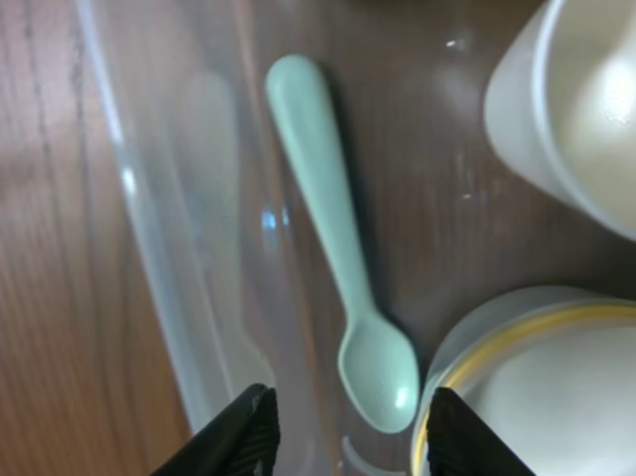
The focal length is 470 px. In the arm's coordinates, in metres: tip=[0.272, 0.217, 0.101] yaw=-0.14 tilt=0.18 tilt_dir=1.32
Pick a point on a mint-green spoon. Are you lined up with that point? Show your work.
Mint-green spoon: pixel (339, 241)
Spot straight below the gripper: (343, 274)
Gap right in the image ≈ -0.002 m
Gap up in the image ≈ 0.013 m
Image right, in the arm's axes = (cos(yaw), sin(yaw)) = (cos(-0.14), sin(-0.14)) = (0.990, -0.140)
Image up, in the arm's axes = (-sin(yaw), cos(yaw)) = (0.140, 0.990)
Move = gap right · image right + gap up · image up = -0.002 · (0.990, -0.140) + 0.013 · (0.140, 0.990) = (0.000, 0.013) m
New position = tip + move = (0.272, 0.217) + (0.000, 0.013) = (0.272, 0.230) m
Length of the move = √(0.000² + 0.013²) = 0.013 m
Lined up (within 0.02 m)? 0.013 < 0.02, so yes
